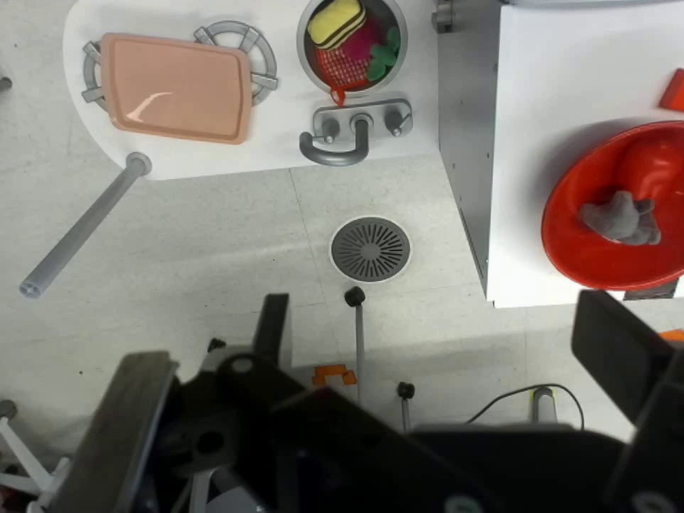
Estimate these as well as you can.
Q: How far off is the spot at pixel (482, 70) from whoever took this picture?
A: 47.5 cm
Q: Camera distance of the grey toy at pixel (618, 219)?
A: 45.6 cm
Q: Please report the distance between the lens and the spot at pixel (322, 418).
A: 9.0 cm
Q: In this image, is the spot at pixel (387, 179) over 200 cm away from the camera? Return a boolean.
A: false
